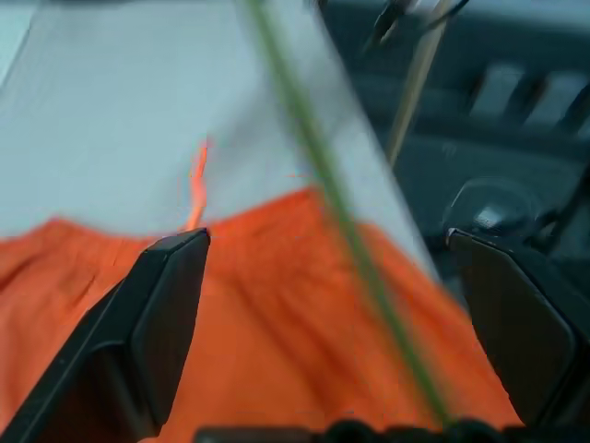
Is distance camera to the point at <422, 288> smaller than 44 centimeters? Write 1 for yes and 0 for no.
1
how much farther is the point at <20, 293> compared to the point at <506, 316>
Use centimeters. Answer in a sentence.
Depth-wise, the point at <20, 293> exceeds the point at <506, 316> by 15.2 centimeters.
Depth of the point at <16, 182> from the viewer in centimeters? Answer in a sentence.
The camera's distance to the point at <16, 182> comes out to 32.7 centimeters.
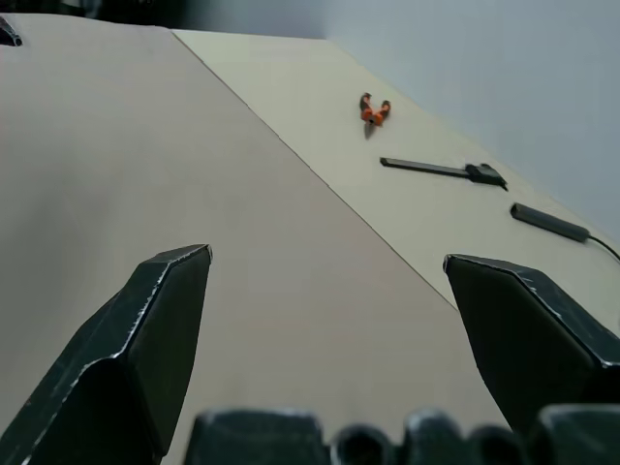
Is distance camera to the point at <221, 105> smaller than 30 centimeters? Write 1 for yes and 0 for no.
0
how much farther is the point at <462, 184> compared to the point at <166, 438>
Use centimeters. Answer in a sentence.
Depth-wise, the point at <462, 184> exceeds the point at <166, 438> by 51.4 centimeters.
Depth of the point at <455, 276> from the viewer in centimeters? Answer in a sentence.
The camera's distance to the point at <455, 276> comes out to 10.1 centimeters.
